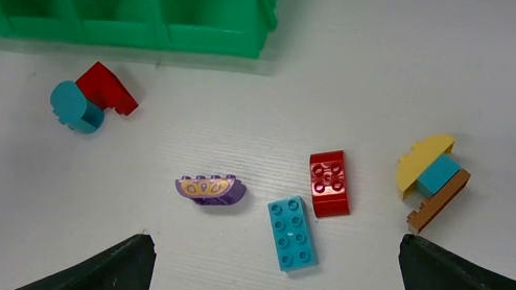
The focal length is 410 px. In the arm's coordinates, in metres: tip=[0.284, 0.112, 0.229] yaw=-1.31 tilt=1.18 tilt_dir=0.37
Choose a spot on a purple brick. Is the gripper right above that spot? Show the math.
Purple brick: at (211, 190)
Going straight down, the gripper lands at: (345, 286)
Error right in the picture ≈ -0.117 m
Error up in the picture ≈ 0.088 m
Picture right, in the arm's axes = (cos(yaw), sin(yaw)) = (cos(-1.31), sin(-1.31)) = (0.258, -0.966)
Picture up, in the arm's axes = (-sin(yaw), cos(yaw)) = (0.966, 0.258)
Move = error right × picture right + error up × picture up = -0.117 × (0.258, -0.966) + 0.088 × (0.966, 0.258) = (0.055, 0.136) m
Goal = tip + move = (0.284, 0.112) + (0.055, 0.136) = (0.339, 0.248) m
Length of the move = √(0.055² + 0.136²) = 0.147 m
Lined up (within 0.02 m)? 0.147 ≥ 0.02, so no
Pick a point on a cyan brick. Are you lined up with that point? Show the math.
Cyan brick: at (292, 233)
Going straight down, the gripper lands at: (345, 286)
Error right in the picture ≈ -0.042 m
Error up in the picture ≈ 0.047 m
Picture right, in the arm's axes = (cos(yaw), sin(yaw)) = (cos(-1.31), sin(-1.31)) = (0.258, -0.966)
Picture up, in the arm's axes = (-sin(yaw), cos(yaw)) = (0.966, 0.258)
Move = error right × picture right + error up × picture up = -0.042 × (0.258, -0.966) + 0.047 × (0.966, 0.258) = (0.035, 0.053) m
Goal = tip + move = (0.284, 0.112) + (0.035, 0.053) = (0.319, 0.165) m
Length of the move = √(0.035² + 0.053²) = 0.064 m
Lined up (within 0.02 m)? 0.064 ≥ 0.02, so no
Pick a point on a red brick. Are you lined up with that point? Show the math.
Red brick: at (329, 183)
Going straight down, the gripper lands at: (345, 286)
Error right in the picture ≈ -0.008 m
Error up in the picture ≈ 0.090 m
Picture right, in the arm's axes = (cos(yaw), sin(yaw)) = (cos(-1.31), sin(-1.31)) = (0.258, -0.966)
Picture up, in the arm's axes = (-sin(yaw), cos(yaw)) = (0.966, 0.258)
Move = error right × picture right + error up × picture up = -0.008 × (0.258, -0.966) + 0.090 × (0.966, 0.258) = (0.085, 0.031) m
Goal = tip + move = (0.284, 0.112) + (0.085, 0.031) = (0.369, 0.143) m
Length of the move = √(0.085² + 0.031²) = 0.090 m
Lined up (within 0.02 m)? 0.090 ≥ 0.02, so no
